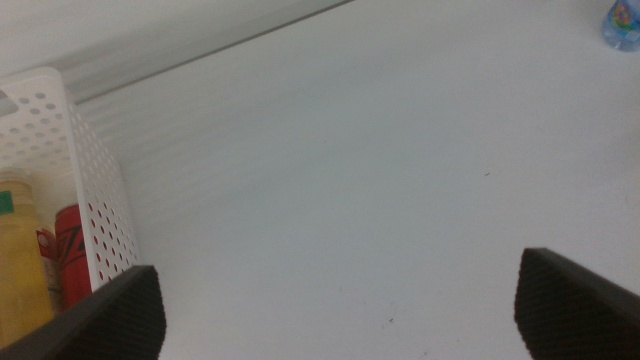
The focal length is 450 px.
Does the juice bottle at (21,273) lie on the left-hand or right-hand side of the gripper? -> Left
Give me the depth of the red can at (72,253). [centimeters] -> 41.2 cm
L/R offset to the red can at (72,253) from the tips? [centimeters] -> Left: 22.8 cm
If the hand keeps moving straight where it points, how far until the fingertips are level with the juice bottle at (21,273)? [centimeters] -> 25.5 cm
